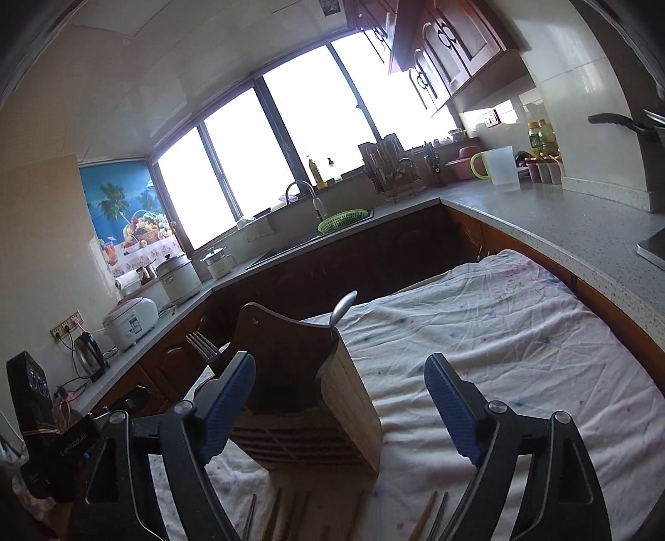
Give the pixel coordinates of the fork. Answer: x=204, y=346
